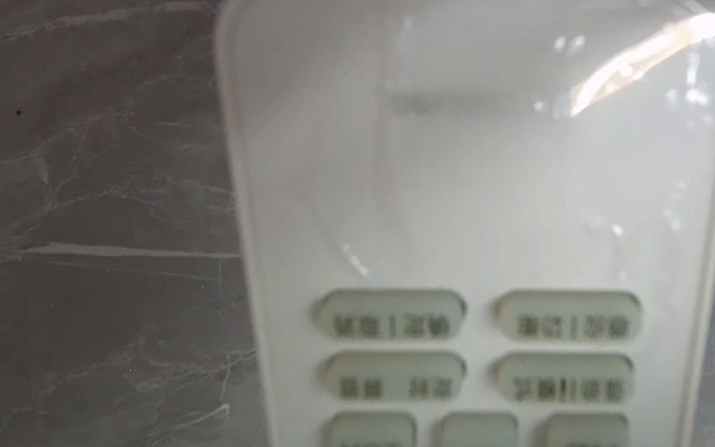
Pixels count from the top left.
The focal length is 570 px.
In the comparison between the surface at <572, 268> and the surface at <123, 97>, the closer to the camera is the surface at <572, 268>.
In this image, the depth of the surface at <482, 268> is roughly 61 mm.
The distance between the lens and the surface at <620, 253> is 58 mm.
